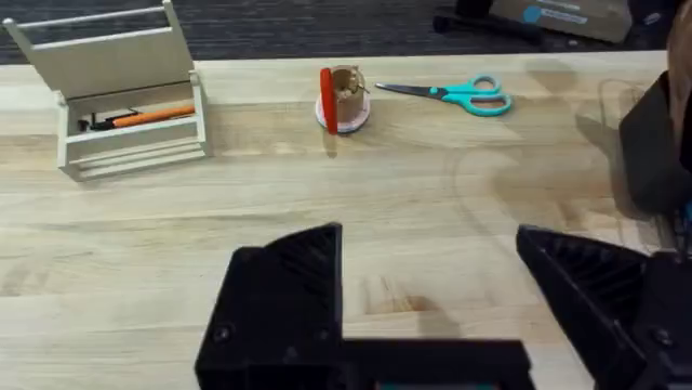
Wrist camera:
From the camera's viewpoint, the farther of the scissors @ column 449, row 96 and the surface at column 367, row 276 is the scissors @ column 449, row 96.
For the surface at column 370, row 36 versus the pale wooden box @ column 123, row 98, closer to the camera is the pale wooden box @ column 123, row 98.
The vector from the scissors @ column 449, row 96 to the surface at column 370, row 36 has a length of 1422mm.
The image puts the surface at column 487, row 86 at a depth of 626mm.
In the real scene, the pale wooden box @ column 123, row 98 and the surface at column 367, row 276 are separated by 422mm, point to point.
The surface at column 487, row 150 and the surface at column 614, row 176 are 185mm apart.
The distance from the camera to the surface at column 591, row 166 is 573mm.
